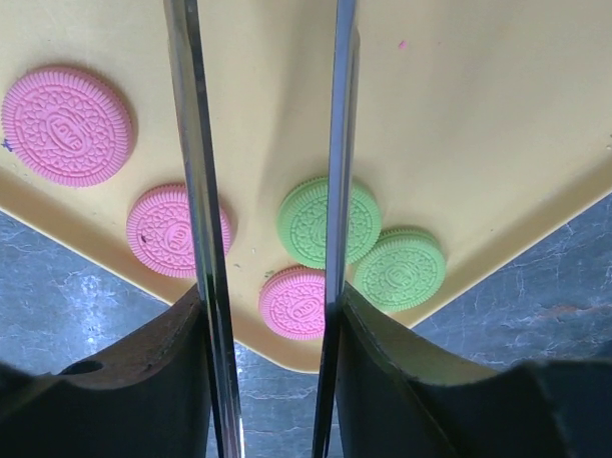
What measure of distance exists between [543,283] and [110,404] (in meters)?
0.241

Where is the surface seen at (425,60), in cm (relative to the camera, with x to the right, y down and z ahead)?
(4.3, -6.1, 15.9)

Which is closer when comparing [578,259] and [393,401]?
[393,401]

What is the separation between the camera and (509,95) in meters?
0.170

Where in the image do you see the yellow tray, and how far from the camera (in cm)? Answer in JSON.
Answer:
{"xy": [477, 112], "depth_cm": 17.3}

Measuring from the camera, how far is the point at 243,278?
0.207m

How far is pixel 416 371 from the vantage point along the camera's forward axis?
0.231 ft

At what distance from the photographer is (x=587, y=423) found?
33 millimetres

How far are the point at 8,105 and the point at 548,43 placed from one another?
193 mm

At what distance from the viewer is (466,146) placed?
18.1 centimetres

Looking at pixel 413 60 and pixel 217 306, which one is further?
pixel 413 60

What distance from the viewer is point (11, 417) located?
34mm

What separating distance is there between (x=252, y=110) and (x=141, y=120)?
42mm

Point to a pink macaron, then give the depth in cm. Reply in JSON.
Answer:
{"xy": [291, 304], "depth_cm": 21.1}

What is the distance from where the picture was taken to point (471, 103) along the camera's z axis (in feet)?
0.558

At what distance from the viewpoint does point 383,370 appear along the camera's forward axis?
7.2 cm

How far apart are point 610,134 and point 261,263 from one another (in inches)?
6.19

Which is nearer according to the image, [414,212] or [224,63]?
[224,63]

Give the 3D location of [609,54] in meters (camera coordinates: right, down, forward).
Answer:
(0.112, -0.064, 0.166)
